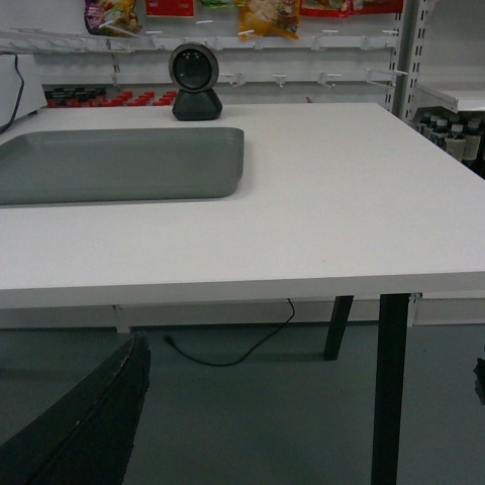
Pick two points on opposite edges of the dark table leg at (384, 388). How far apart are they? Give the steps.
True size ~ 4.3 cm
Edges: (376, 388), (401, 390)
Size in pixels = sqrt((401 - 376)**2 + (390 - 388)**2) = 25 px
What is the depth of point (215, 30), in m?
1.285
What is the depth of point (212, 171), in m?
0.549
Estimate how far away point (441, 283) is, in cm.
34.4
